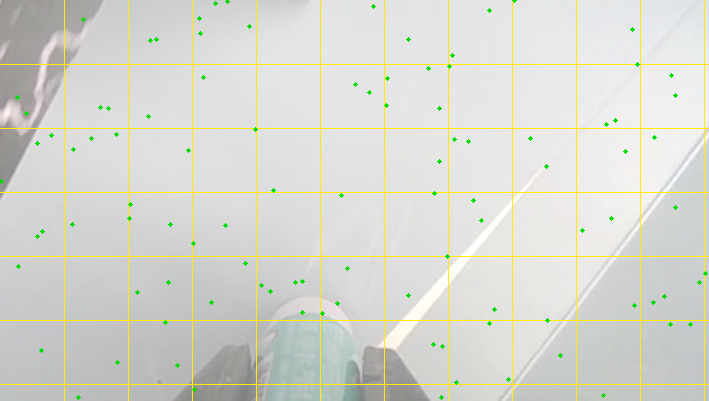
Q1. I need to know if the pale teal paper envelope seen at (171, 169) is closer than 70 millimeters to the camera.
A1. no

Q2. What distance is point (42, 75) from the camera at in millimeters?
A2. about 162 millimeters

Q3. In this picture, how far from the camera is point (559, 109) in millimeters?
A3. about 157 millimeters

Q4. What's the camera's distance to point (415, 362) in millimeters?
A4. about 168 millimeters

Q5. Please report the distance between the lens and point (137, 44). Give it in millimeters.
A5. about 160 millimeters

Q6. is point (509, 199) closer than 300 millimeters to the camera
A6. yes

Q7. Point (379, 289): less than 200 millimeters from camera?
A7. yes

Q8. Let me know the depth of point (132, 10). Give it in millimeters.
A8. about 159 millimeters

